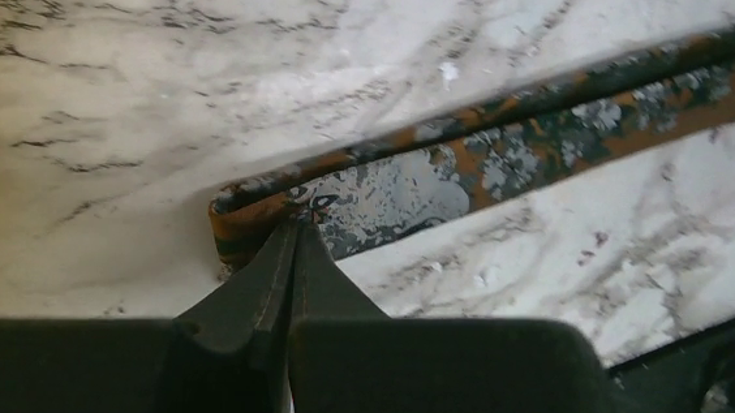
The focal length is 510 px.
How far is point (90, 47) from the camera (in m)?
0.119
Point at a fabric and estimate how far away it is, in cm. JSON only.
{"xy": [374, 193], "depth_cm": 15.3}
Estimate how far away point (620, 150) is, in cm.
18.8
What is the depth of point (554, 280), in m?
0.236
